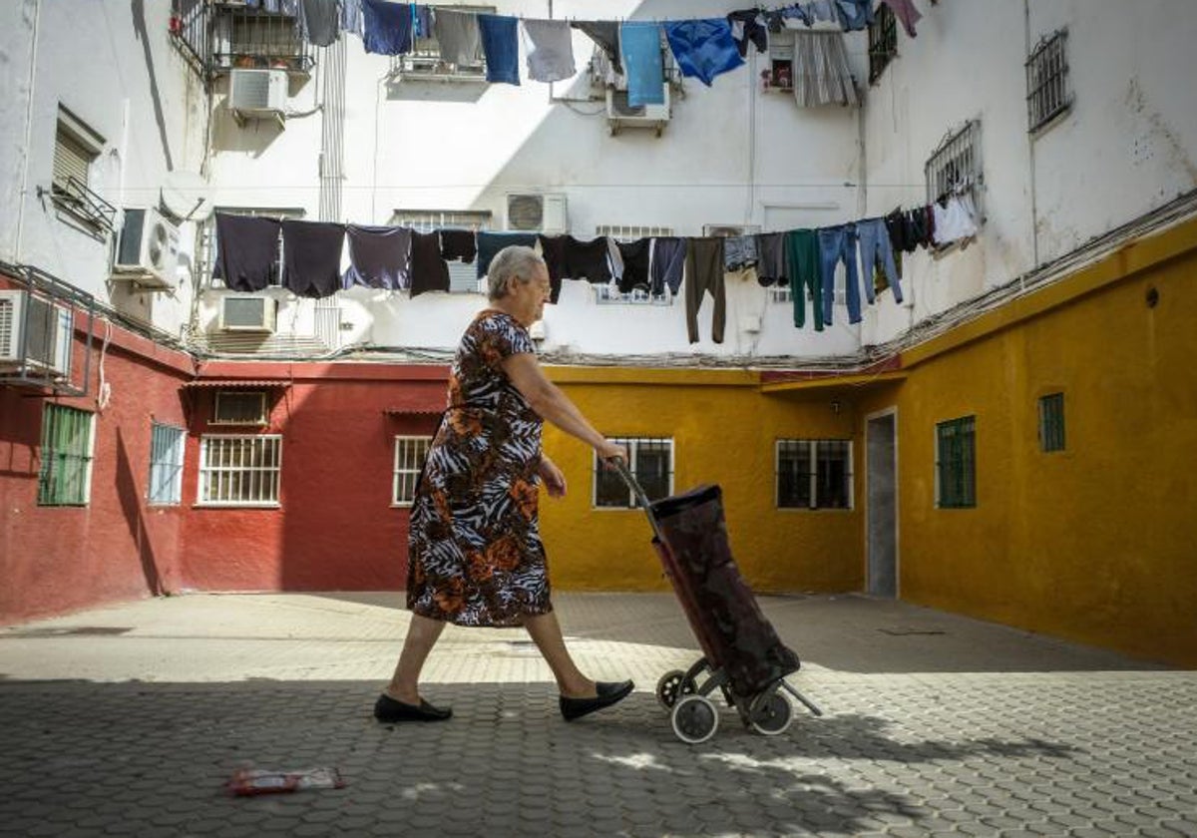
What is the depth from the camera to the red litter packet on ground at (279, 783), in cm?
283.4
